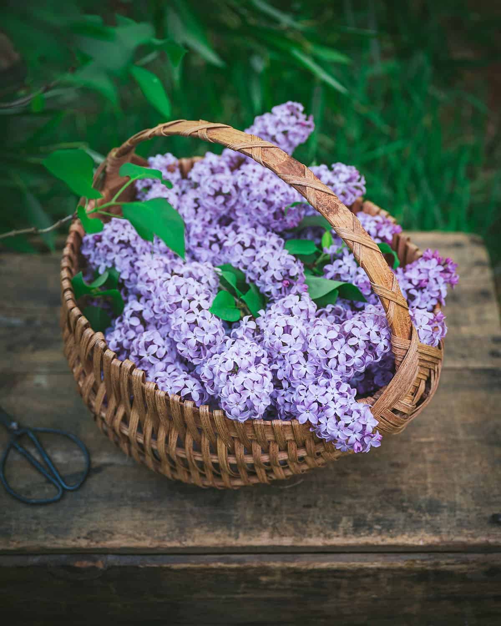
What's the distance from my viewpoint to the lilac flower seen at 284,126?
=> 97.5 cm
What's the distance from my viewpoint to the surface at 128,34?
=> 105.8 cm
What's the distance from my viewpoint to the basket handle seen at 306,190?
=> 80.3 cm
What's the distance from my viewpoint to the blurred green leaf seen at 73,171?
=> 83.8 cm
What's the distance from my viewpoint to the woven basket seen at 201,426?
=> 80.3 cm
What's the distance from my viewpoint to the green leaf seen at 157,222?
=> 83.5 cm
